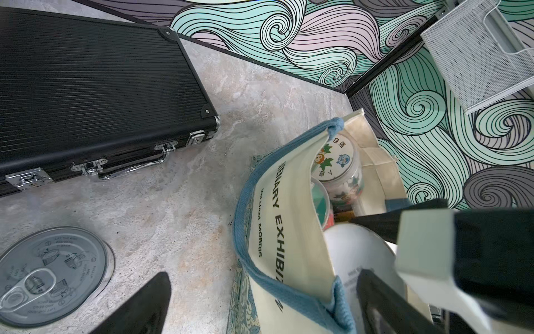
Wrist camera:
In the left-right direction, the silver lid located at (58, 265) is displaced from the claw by 18cm to the left.
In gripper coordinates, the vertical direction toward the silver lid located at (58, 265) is down.
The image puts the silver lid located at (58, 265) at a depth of 17cm.
